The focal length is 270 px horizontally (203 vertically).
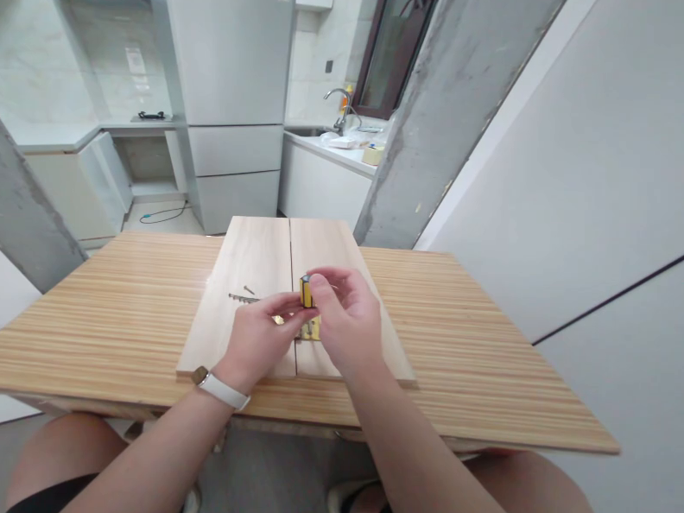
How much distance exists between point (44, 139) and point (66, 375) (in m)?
2.101

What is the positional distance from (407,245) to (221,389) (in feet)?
2.418

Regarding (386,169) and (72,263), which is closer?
(72,263)

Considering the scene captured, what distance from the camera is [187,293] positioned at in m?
0.462

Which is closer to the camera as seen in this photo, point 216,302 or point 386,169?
point 216,302

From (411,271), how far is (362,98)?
194.4 centimetres

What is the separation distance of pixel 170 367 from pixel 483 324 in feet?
1.800

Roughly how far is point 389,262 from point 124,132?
7.296 feet

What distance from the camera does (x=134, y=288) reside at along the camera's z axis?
0.442m

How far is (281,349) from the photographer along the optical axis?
323 mm

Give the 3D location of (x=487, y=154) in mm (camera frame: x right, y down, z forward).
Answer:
(310, -304, 686)

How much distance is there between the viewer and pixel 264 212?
1.791 m

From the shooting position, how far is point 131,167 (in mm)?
1951

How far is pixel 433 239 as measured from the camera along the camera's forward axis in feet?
2.966

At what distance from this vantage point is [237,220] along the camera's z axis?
2.357 feet

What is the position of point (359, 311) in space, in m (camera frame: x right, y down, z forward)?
(0.013, 0.071, 0.287)

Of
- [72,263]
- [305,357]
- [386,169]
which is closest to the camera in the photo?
[305,357]

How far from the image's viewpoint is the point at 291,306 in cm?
36.2

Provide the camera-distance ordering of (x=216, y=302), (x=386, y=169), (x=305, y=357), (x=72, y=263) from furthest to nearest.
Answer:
(x=386, y=169), (x=72, y=263), (x=216, y=302), (x=305, y=357)

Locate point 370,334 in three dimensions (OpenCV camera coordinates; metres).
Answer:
(0.023, 0.096, 0.278)

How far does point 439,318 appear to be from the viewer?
58.0 cm

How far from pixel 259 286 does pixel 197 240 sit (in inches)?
10.22

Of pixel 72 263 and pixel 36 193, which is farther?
pixel 72 263
